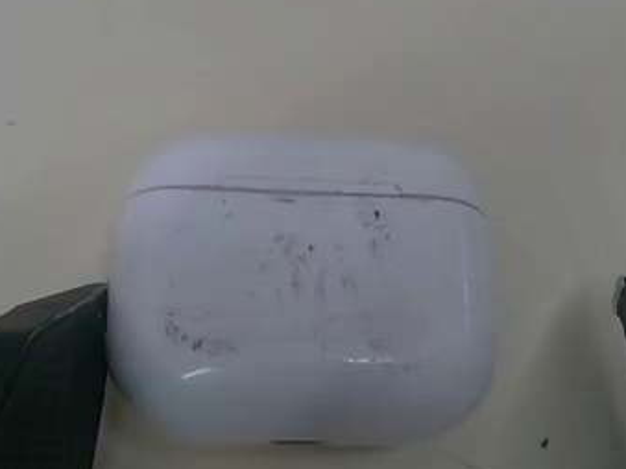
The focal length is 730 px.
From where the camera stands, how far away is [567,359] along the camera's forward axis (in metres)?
0.106

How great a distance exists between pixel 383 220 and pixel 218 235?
0.020m

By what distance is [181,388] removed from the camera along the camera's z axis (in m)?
0.084

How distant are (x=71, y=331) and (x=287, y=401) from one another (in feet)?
0.084

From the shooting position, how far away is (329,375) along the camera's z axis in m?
0.082

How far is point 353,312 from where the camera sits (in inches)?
3.28

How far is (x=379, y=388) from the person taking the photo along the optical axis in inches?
3.28

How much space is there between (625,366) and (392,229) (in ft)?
0.150

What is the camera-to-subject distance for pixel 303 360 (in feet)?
0.271

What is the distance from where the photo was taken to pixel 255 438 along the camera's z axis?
0.087m

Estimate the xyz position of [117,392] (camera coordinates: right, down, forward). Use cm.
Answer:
(-2.6, 2.1, 9.7)

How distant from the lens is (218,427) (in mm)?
86

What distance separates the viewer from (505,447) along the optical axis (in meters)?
0.102

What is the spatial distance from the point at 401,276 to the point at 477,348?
13 mm

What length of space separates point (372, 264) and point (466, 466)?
36 millimetres

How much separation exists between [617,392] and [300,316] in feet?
0.173

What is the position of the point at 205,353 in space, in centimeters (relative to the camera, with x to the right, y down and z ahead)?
(-1.2, 1.4, 8.4)

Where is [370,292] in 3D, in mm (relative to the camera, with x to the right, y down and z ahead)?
(7, 7, 84)
